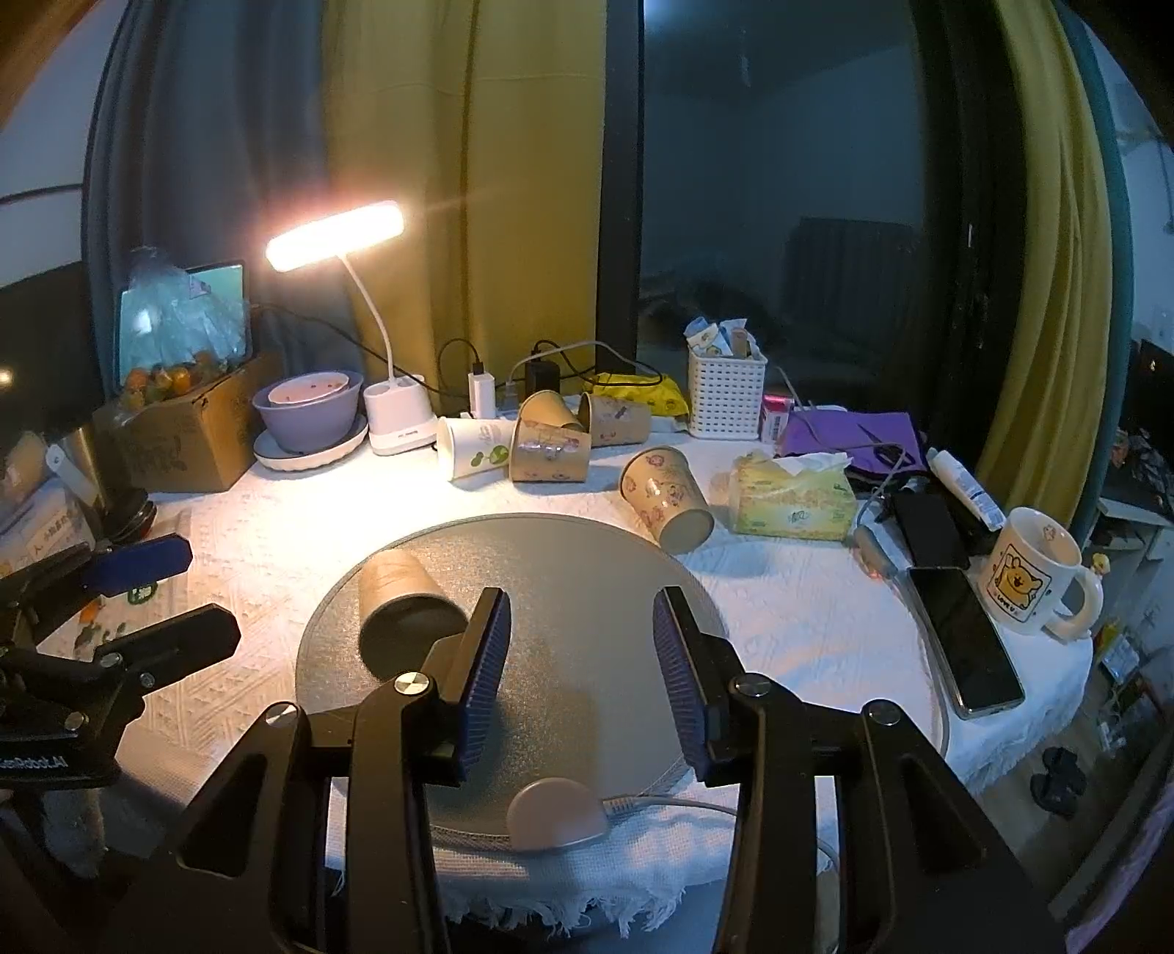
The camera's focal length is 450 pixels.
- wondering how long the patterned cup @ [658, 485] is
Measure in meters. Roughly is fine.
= 0.10
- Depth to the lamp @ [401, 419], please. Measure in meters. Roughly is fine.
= 0.59
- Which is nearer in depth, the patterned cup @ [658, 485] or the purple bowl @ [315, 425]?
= patterned cup
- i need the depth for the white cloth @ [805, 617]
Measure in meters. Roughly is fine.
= 0.32
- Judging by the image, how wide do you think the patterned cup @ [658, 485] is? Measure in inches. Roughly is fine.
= 2
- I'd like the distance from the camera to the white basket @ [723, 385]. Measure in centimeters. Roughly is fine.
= 57
